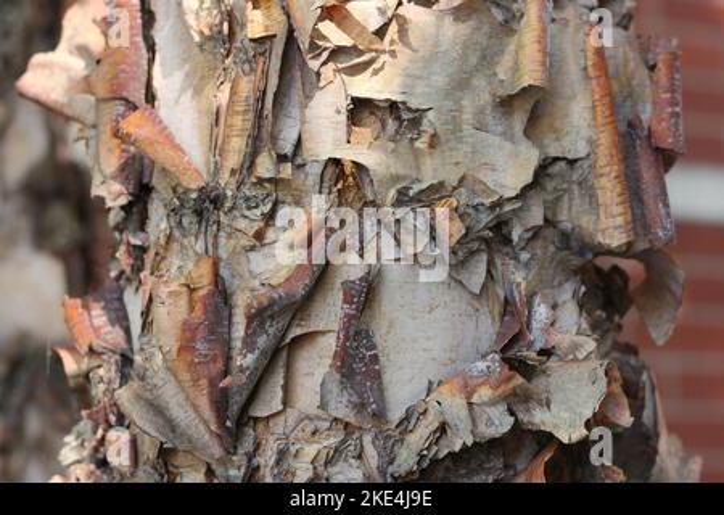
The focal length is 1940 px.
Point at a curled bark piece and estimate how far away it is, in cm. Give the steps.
Location: (607, 156)
Endpoints: (589, 29), (618, 247)
Span in the image = sqrt((618 - 589)^2 + (247 - 29)^2) = 220 px
Actual span: about 10.0 cm
Depth = focal length * actual span / span in the image = 1940 * 10.0 / 220 = 88.2 cm
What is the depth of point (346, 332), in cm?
85.1
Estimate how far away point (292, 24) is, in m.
0.856
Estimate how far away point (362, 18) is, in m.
0.849
